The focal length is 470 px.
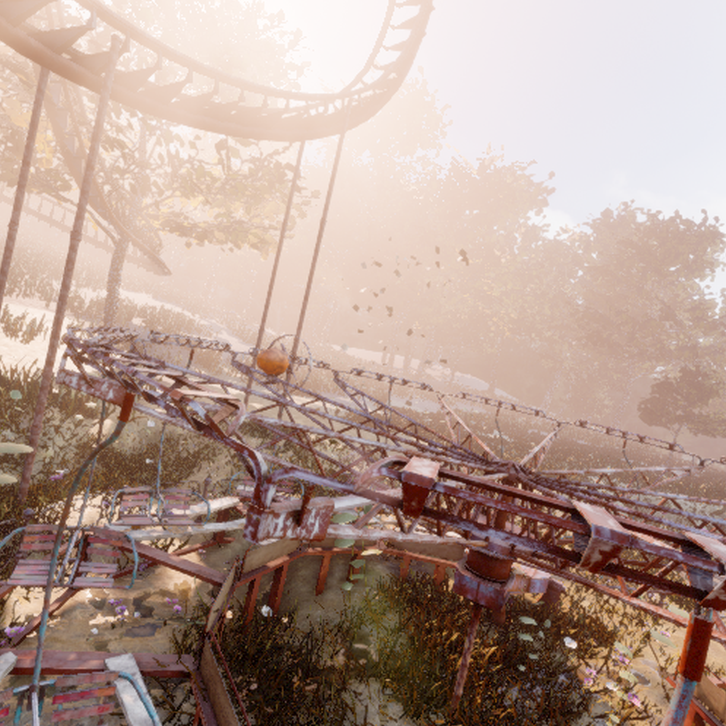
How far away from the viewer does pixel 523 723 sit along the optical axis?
631 centimetres

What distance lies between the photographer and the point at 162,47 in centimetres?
1002

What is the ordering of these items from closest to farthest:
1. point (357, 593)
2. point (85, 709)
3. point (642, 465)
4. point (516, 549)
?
1. point (85, 709)
2. point (516, 549)
3. point (357, 593)
4. point (642, 465)

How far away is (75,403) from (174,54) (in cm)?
973

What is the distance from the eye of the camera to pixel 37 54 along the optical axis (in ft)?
28.3

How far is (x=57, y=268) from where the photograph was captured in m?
40.2

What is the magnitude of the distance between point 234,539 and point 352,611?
3.86 m

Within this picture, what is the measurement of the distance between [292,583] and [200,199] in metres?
29.1

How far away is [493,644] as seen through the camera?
763 cm

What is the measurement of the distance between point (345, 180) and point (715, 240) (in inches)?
1669

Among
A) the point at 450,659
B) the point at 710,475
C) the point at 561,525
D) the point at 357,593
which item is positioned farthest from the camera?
the point at 710,475

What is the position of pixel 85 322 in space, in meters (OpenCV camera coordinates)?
(-17.45, -2.59, 28.86)

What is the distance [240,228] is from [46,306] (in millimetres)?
13515

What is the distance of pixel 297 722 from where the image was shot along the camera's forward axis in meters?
5.67

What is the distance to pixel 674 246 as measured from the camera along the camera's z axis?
52340mm

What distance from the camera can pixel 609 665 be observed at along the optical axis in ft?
27.3

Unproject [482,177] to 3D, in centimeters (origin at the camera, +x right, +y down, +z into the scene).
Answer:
(1724, -2696, 6861)

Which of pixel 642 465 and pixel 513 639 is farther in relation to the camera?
pixel 642 465

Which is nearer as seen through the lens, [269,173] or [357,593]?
[357,593]

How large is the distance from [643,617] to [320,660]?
796 centimetres

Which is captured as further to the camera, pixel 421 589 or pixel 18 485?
pixel 18 485

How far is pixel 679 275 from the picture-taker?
54.0 meters

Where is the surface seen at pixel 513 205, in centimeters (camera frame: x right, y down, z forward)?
(2105, -2225, 6667)
